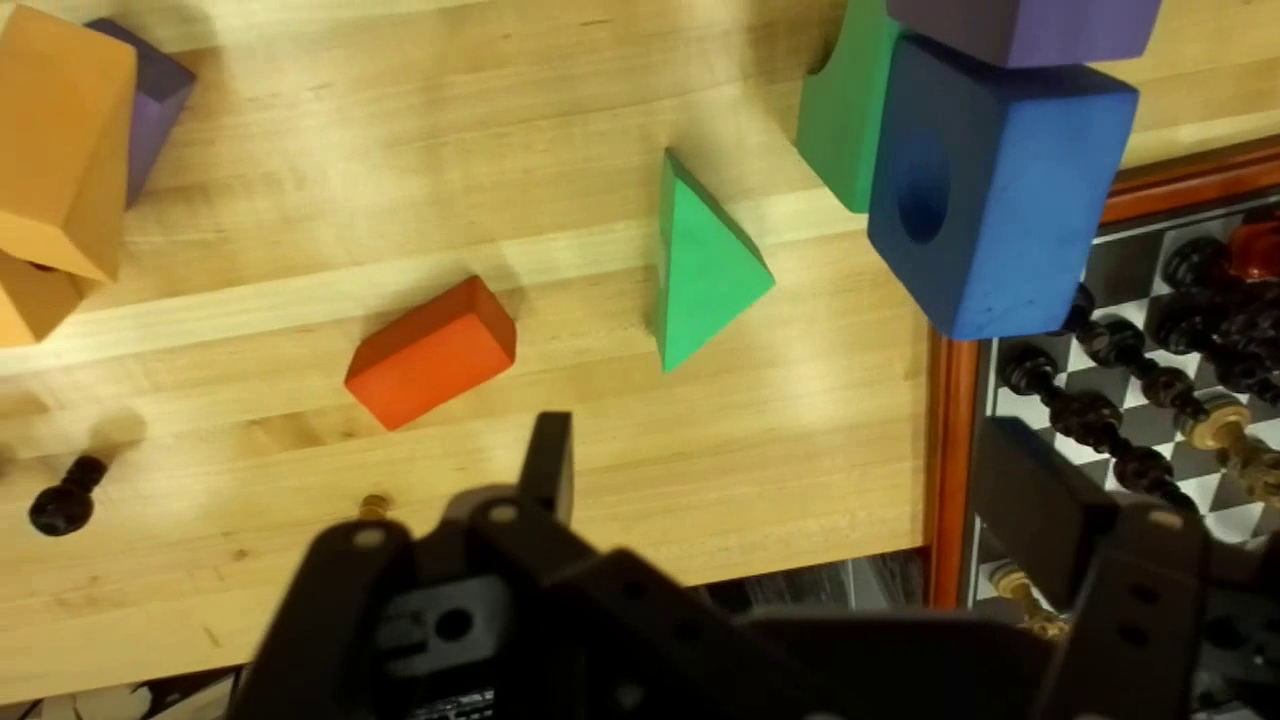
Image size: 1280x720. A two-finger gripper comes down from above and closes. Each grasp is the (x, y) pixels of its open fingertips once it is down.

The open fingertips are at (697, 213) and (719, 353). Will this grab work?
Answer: No

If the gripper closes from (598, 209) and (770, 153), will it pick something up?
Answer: No

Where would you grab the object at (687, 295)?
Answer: [[637, 254], [781, 251]]

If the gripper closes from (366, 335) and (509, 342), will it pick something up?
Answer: No

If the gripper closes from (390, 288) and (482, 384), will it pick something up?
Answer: Yes

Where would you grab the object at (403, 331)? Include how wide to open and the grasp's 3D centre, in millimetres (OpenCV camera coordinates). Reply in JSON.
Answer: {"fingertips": [[389, 281], [488, 386]], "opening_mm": 76, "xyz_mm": [-100, -12, 371]}

